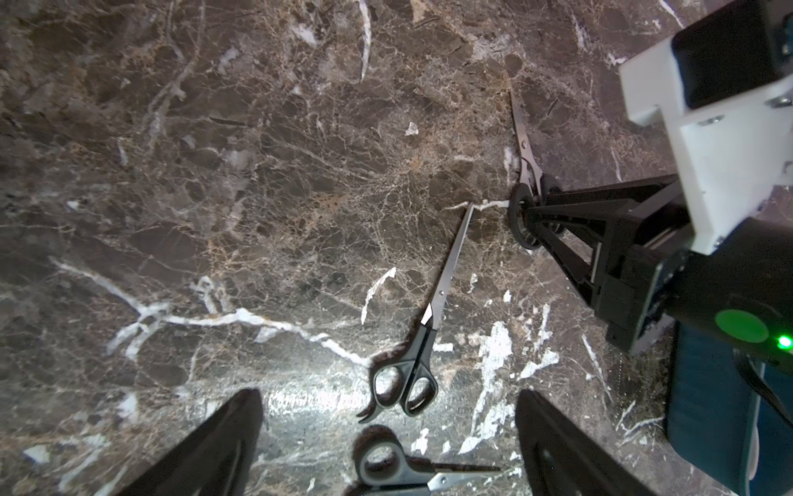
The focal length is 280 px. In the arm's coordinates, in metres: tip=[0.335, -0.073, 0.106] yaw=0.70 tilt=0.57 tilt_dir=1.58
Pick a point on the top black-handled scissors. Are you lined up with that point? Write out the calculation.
Top black-handled scissors: pixel (411, 364)
Spot straight below the gripper: (334, 323)
Gap right in the picture ≈ 0.052 m
Gap up in the picture ≈ -0.030 m
Picture right, in the arm's axes = (cos(yaw), sin(yaw)) = (cos(0.70), sin(0.70)) = (0.765, 0.644)
Picture up, in the arm's axes = (-sin(yaw), cos(yaw)) = (-0.644, 0.765)
Move = gap right * picture right + gap up * picture up = 0.052 * (0.765, 0.644) + (-0.030) * (-0.644, 0.765) = (0.059, 0.011) m
Goal = tip + move = (0.335, -0.073) + (0.059, 0.011) = (0.394, -0.062) m
Distance to move = sqrt(0.059^2 + 0.011^2) = 0.060 m
Lined up (within 0.02 m)? 0.060 >= 0.02, so no
